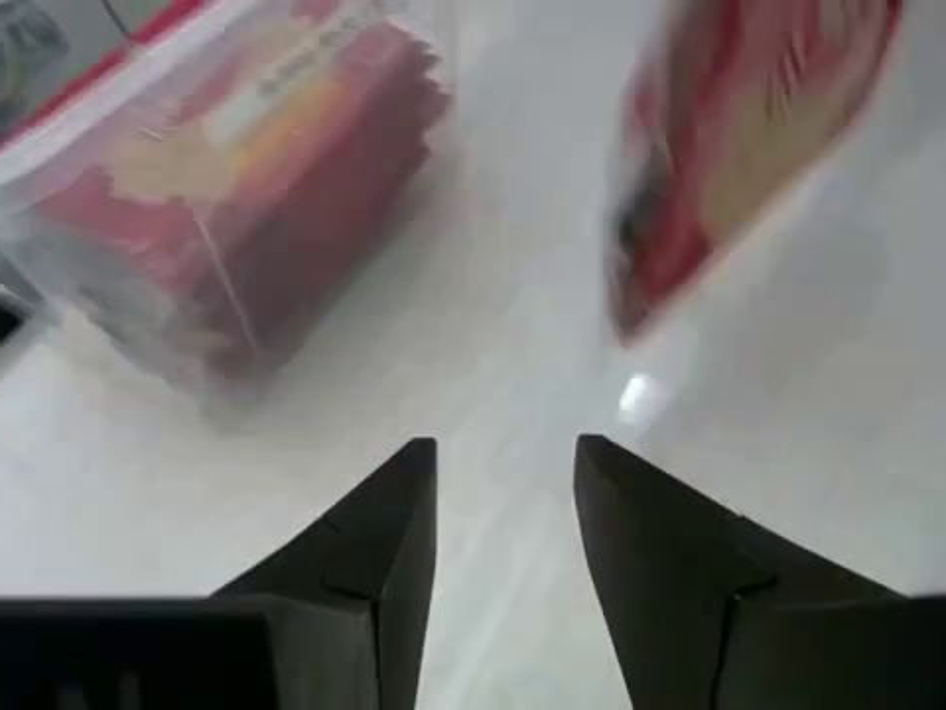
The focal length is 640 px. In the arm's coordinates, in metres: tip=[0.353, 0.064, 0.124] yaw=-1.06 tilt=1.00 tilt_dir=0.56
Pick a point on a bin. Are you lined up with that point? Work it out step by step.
Bin: at (172, 219)
Spot straight below the gripper: (515, 659)
Error right in the picture ≈ -0.100 m
Error up in the picture ≈ 0.105 m
Picture right, in the arm's axes = (cos(yaw), sin(yaw)) = (cos(-1.06), sin(-1.06)) = (0.489, -0.872)
Picture up, in the arm's axes = (-sin(yaw), cos(yaw)) = (0.872, 0.489)
Move = error right · picture right + error up · picture up = -0.100 · (0.489, -0.872) + 0.105 · (0.872, 0.489) = (0.043, 0.139) m
Goal = tip + move = (0.353, 0.064) + (0.043, 0.139) = (0.396, 0.203) m
Distance to move = √(0.043² + 0.139²) = 0.145 m
Lined up (within 0.02 m)? 0.145 ≥ 0.02, so no
